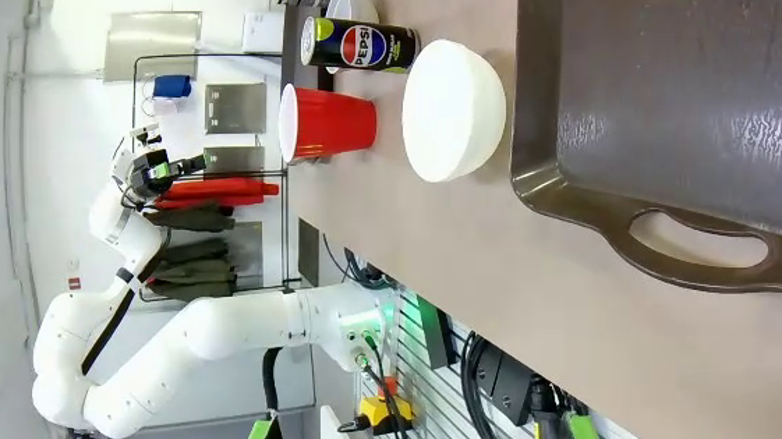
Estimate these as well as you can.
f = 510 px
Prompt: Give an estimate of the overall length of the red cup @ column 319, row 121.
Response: 4.7 inches

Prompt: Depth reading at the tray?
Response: 8.9 inches

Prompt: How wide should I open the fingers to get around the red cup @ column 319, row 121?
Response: 3.0 inches

